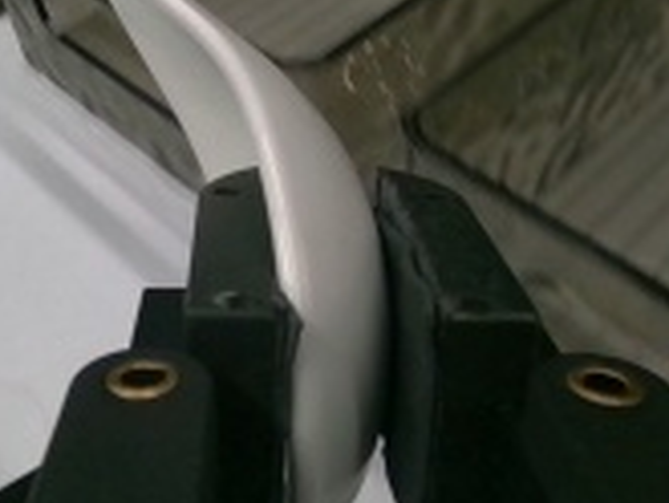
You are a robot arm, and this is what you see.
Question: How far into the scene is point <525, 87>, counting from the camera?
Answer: About 8.4 inches

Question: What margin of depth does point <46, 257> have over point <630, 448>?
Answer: About 7.4 inches

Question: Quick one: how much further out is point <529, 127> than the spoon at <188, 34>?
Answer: About 5.0 inches

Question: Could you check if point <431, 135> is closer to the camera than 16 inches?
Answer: Yep

